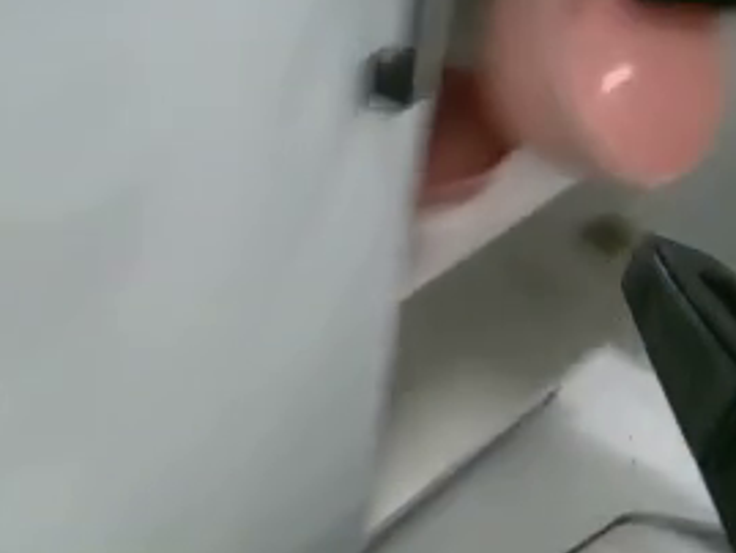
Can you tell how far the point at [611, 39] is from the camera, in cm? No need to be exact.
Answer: 52cm.
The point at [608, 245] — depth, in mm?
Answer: 866mm.
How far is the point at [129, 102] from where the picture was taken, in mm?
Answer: 277mm.
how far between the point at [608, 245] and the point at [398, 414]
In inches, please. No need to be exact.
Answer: 10in.
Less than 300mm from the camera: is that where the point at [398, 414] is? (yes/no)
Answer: No.
